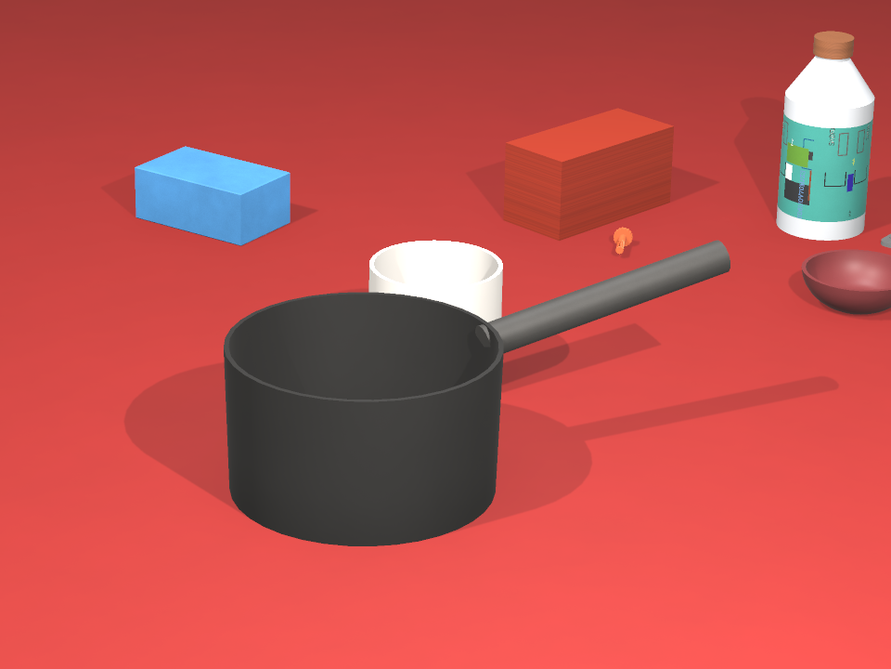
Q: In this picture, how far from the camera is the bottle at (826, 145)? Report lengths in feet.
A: Approximately 7.0 feet.
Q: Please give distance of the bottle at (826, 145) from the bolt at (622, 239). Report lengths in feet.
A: Approximately 0.6 feet.
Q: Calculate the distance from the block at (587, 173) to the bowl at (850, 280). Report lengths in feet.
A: Approximately 0.7 feet.
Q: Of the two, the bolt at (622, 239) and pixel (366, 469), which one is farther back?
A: The bolt at (622, 239).
